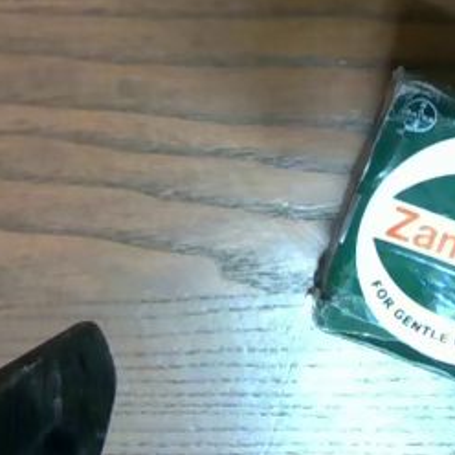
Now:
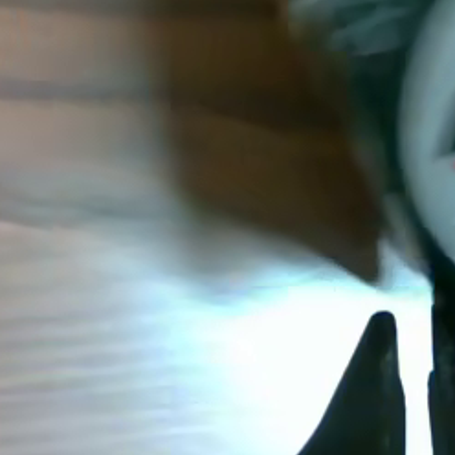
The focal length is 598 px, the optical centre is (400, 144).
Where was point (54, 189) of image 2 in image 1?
[284, 270]
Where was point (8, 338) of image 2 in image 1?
[238, 360]
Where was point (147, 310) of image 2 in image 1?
[324, 352]
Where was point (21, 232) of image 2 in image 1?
[260, 294]
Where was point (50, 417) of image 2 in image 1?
[252, 417]
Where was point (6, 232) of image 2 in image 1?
[251, 293]
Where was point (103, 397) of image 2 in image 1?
[287, 407]
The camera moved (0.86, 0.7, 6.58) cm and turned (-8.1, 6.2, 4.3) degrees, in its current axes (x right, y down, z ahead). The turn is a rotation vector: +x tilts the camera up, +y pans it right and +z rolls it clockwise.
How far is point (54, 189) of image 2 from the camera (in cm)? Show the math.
In image 1: (284, 270)
Lens distortion: small
With the camera's turn undone = (284, 270) rotated by (8.1, -6.2, -4.3) degrees = (225, 197)
Parallax in x = 225 - 54 = 171 px
Pixels from centre = 225 - 400 = -175 px
Depth = (focal length × move right - pixels from centre × move ahead) / parallax = (598 × 0.86 - (-175) × 6.58) / 171 = (514.28 - (-1151.5)) / 171 = 1665.78 / 171 = 9.7 cm
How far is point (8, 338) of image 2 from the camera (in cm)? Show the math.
In image 1: (238, 360)
Lens distortion: too large to triangulate
Depth by eye ≈ 10.4 cm
